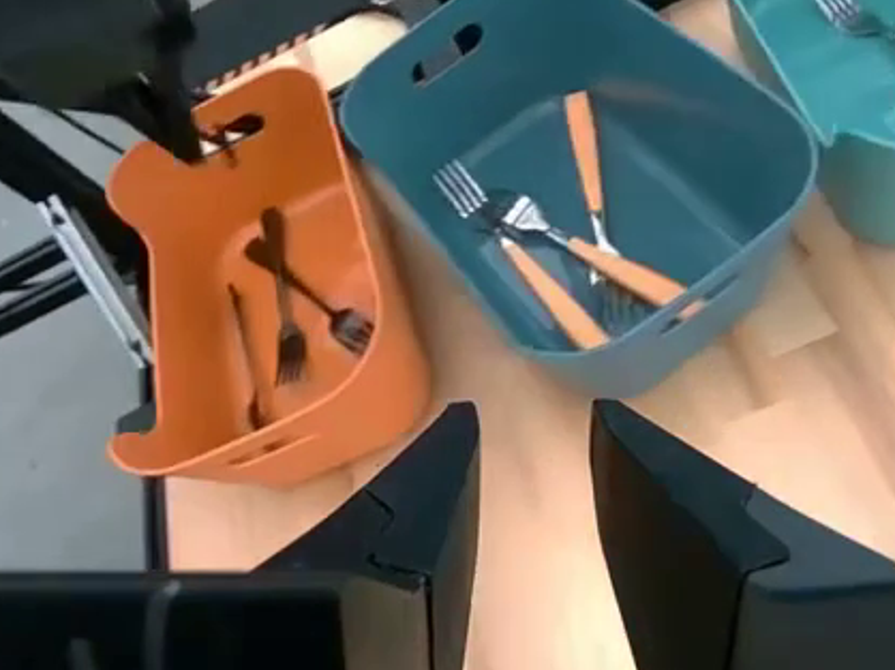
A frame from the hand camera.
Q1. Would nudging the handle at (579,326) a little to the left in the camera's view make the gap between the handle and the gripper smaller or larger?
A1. smaller

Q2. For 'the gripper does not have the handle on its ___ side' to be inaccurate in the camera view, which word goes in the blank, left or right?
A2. right

